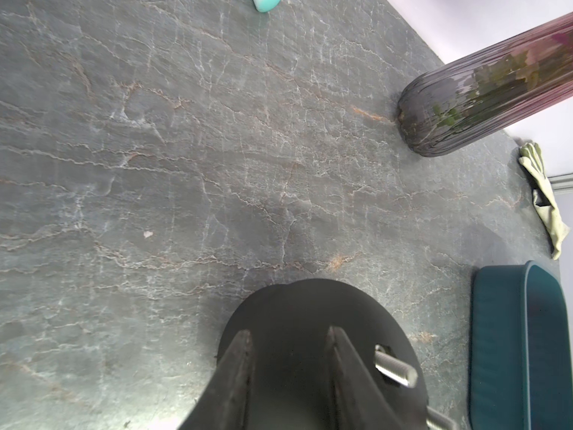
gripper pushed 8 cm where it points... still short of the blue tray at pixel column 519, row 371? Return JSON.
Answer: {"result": true}
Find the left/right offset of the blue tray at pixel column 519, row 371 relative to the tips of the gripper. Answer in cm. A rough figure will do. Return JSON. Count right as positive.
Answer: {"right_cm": 27}
